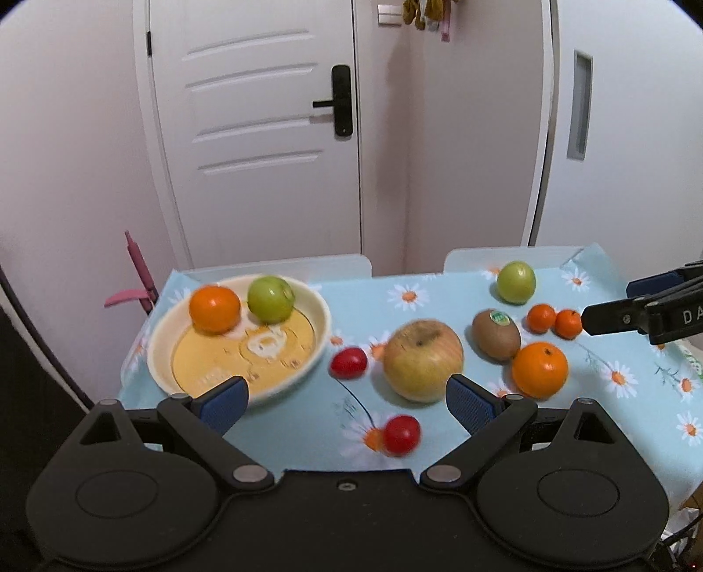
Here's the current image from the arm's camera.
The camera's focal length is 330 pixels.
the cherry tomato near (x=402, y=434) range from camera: 23.3 centimetres.
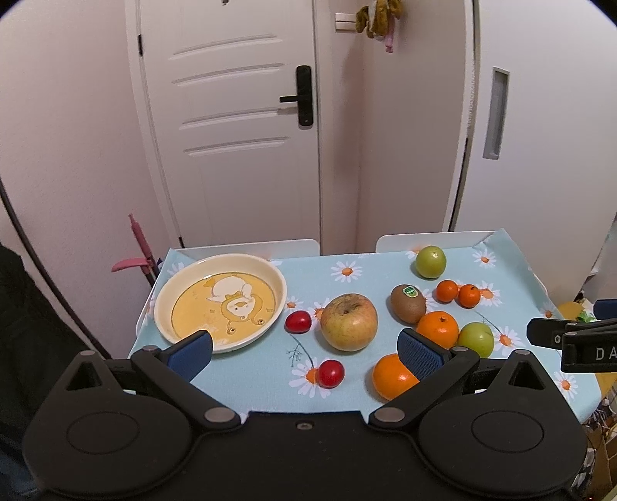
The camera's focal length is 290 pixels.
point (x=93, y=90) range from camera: 67.2 centimetres.
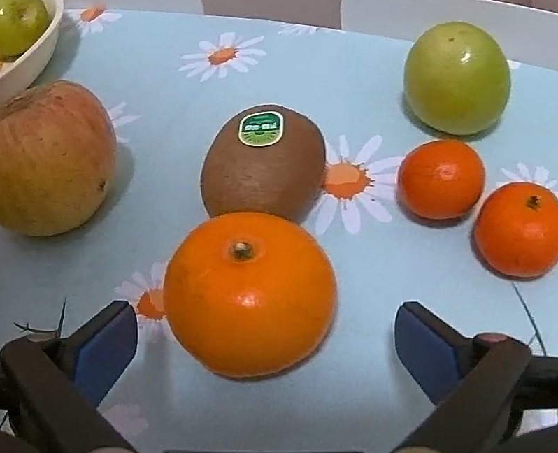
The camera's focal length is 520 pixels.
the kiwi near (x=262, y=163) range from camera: 20.2 centimetres.
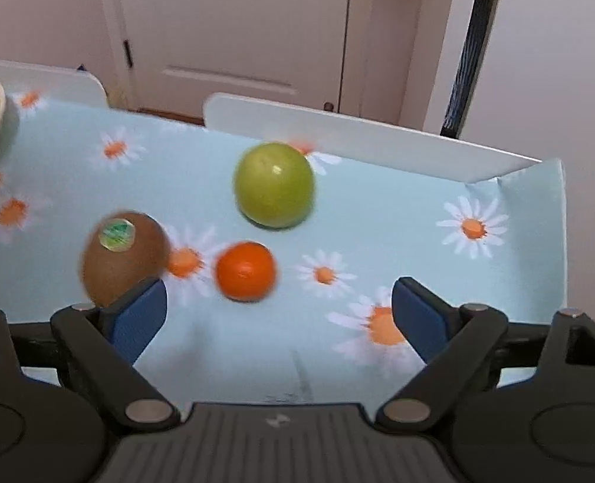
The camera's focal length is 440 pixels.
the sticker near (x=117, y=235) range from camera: 24.1 centimetres.
